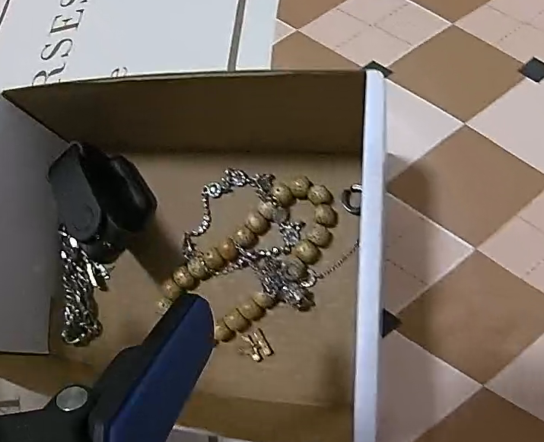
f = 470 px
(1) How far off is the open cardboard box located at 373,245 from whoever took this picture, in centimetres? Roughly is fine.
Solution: It's 13 centimetres away.
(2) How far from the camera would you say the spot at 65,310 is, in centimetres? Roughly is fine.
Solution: Depth: 23 centimetres.
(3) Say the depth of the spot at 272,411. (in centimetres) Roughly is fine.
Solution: I'd estimate 17 centimetres.
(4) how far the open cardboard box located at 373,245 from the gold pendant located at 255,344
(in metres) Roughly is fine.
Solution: My estimate is 0.09 metres.
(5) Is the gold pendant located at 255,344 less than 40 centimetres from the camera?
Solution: yes
